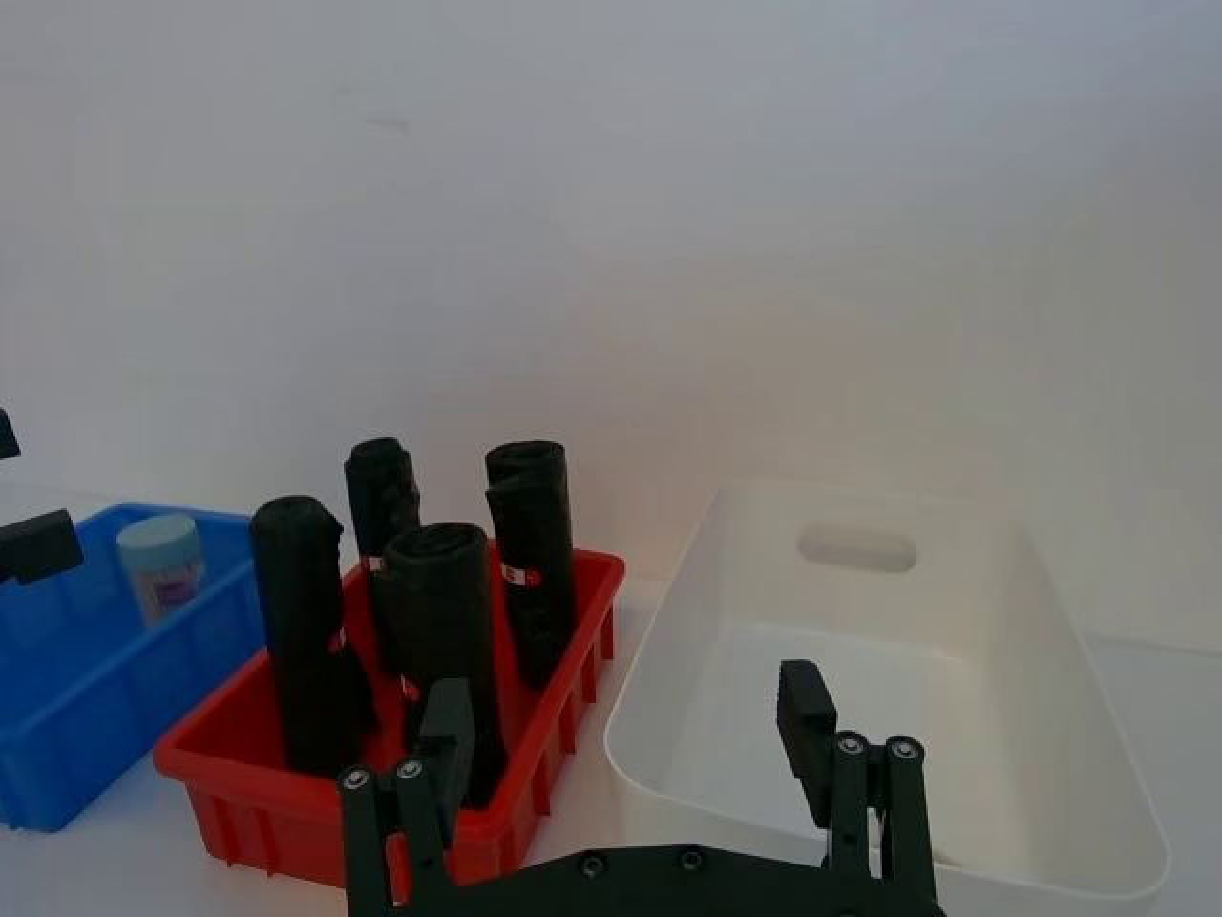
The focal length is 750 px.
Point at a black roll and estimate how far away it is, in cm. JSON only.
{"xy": [527, 476], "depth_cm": 42.5}
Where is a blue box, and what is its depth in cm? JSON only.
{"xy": [96, 686], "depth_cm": 39.7}
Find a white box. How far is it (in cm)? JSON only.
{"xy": [923, 602], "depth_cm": 50.0}
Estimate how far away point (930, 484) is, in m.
0.53
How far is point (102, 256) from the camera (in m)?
0.66
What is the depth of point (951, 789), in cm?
40.2
